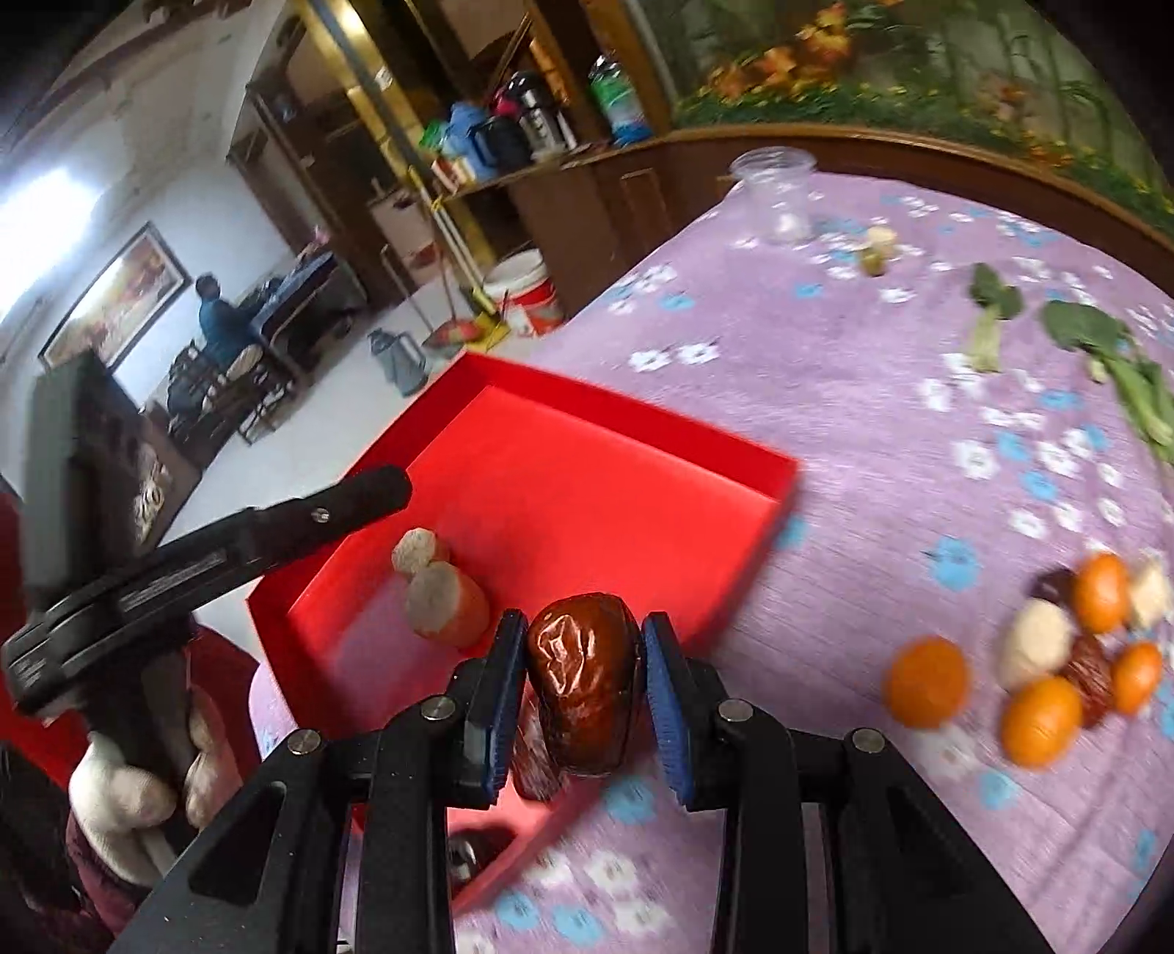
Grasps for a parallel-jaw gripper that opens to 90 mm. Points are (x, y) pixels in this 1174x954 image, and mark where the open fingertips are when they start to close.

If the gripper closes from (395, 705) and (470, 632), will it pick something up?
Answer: No

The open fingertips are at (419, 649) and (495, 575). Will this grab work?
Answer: Yes

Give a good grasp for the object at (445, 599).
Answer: [[428, 665], [492, 568]]

